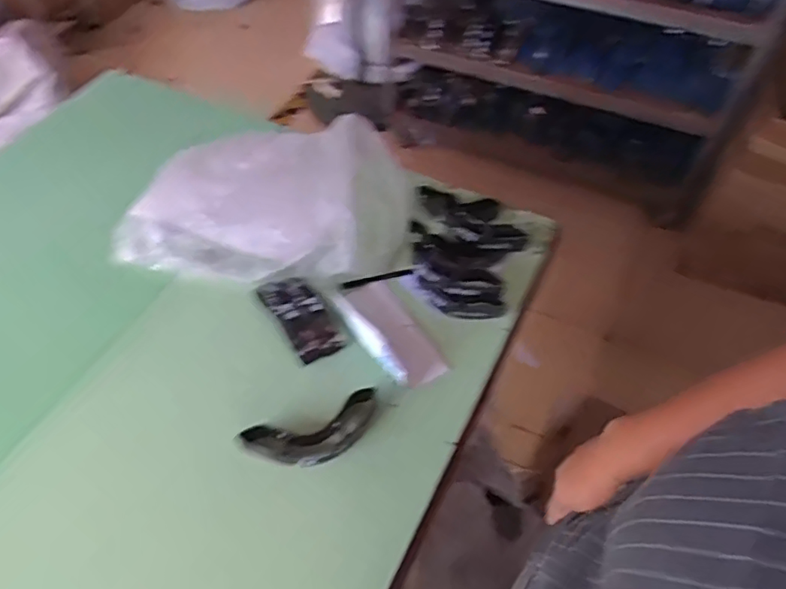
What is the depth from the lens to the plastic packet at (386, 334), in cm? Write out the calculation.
Opposite edges: (353, 289), (428, 382)
Actual span across the view ≈ 18.5 cm
Apparent span = √((428 − 353)² + (382 − 289)²) = 119 px
Focal length ≈ 590 px
Distance from the camera = focal length × actual span ÷ apparent span = 590 × 18.5 ÷ 119 = 91.7 cm
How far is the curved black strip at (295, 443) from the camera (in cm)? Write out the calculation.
Opposite edges: (237, 439), (376, 391)
Actual span across the view ≈ 20.0 cm
Apparent span = √((376 − 237)² + (439 − 391)²) = 147 px
Distance from the camera = focal length × actual span ÷ apparent span = 590 × 20.0 ÷ 147 = 80.3 cm
